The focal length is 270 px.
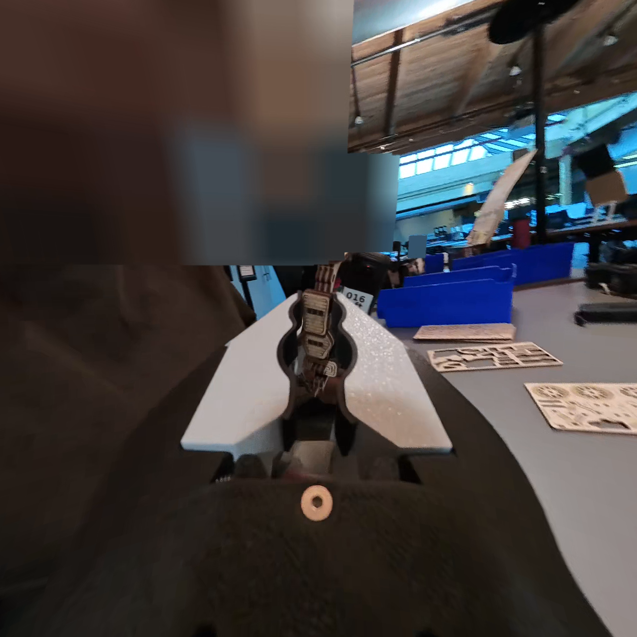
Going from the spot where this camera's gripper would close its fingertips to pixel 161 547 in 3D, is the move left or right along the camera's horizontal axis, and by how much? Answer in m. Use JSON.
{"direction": "left", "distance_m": 0.026}

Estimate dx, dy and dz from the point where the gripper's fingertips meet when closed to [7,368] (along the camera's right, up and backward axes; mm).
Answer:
(-182, -44, -4)

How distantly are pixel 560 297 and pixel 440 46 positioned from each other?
15.676 ft

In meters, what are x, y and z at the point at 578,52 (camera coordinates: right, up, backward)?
(4.111, 4.211, -4.227)

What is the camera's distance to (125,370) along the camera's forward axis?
0.703 ft

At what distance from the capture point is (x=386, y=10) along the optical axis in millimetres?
1848

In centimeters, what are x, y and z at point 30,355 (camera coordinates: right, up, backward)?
(-18.0, -2.3, -16.7)

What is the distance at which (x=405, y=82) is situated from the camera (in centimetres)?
429.3

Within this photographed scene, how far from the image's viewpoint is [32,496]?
148 millimetres

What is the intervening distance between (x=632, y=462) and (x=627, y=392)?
0.380 feet

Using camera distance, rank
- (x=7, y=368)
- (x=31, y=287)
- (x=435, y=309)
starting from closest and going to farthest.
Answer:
(x=7, y=368) < (x=31, y=287) < (x=435, y=309)

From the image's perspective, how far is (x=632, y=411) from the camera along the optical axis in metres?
0.261

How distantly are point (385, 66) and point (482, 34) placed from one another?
1.234 metres

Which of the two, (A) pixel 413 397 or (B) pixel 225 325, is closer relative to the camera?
(A) pixel 413 397

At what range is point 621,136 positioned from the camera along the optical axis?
4.877 metres

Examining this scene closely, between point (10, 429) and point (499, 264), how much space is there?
40.92 inches

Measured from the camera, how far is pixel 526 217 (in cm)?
104.1

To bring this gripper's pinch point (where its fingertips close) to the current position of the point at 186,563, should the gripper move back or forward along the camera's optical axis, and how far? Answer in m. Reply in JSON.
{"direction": "back", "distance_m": 0.110}

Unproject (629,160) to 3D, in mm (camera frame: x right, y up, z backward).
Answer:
(5356, 2725, -4597)

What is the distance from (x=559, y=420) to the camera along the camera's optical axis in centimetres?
26.8

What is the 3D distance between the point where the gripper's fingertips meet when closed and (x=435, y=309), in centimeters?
53.0

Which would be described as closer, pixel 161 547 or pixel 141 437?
pixel 161 547

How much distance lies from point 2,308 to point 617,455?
461 millimetres

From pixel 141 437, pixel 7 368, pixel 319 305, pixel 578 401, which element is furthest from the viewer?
pixel 578 401

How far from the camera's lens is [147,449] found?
0.063 metres

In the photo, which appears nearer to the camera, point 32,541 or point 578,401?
point 32,541

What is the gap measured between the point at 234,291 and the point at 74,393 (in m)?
0.237
